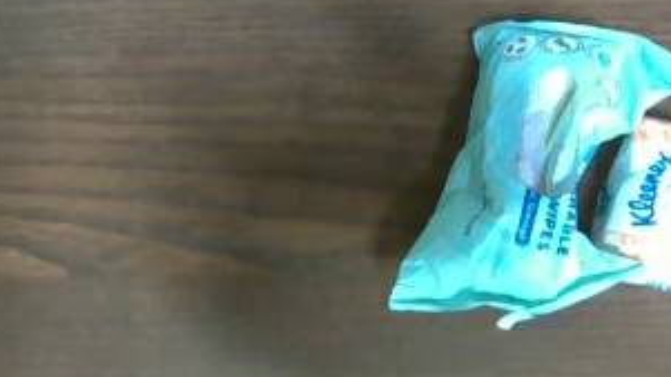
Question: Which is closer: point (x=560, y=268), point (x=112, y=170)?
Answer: point (x=560, y=268)

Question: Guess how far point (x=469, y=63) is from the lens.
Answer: 29.7 centimetres

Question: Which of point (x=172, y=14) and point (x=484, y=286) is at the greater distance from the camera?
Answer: point (x=172, y=14)

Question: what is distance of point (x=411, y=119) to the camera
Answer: 29.0 centimetres

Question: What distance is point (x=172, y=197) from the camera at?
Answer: 28.1 centimetres

